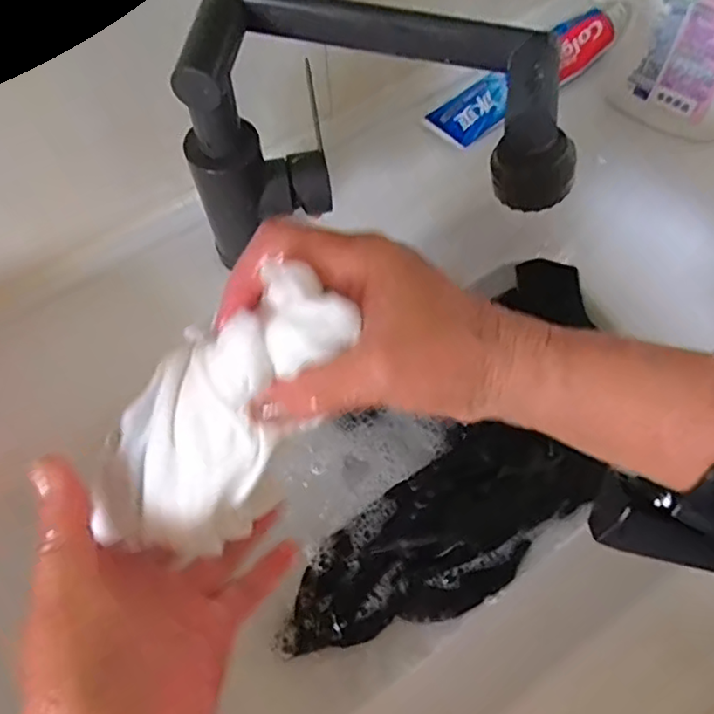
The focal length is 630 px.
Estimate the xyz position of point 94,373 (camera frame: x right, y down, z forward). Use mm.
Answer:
(-218, 14, 526)

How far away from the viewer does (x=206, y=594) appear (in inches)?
12.23

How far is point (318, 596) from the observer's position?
46.0cm

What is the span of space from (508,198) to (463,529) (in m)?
0.246

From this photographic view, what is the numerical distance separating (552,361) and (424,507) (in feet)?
0.856

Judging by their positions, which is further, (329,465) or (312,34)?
(329,465)

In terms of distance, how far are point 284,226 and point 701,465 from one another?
0.620ft

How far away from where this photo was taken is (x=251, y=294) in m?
0.256

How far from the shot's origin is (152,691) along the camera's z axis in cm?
24.3

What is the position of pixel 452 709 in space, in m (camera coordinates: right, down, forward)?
(0.067, 0.248, 0.435)

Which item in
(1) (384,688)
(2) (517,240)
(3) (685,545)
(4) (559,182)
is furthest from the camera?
(2) (517,240)

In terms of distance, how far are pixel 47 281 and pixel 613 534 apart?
0.425 metres

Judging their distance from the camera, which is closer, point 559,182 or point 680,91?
point 559,182

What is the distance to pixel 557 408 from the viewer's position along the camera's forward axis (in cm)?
25.1

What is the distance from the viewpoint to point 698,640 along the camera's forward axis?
0.413 metres

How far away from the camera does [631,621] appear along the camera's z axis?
1.415ft

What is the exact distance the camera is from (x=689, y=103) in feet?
1.624

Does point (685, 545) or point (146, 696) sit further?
point (685, 545)

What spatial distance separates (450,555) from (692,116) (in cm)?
39.1

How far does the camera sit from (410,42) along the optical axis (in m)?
0.367

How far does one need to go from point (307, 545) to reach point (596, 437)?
11.22 inches

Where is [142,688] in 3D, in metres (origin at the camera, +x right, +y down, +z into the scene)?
(-0.083, 0.128, 0.240)

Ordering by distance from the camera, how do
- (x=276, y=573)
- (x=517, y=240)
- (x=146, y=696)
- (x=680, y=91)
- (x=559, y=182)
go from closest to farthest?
(x=146, y=696), (x=276, y=573), (x=559, y=182), (x=680, y=91), (x=517, y=240)
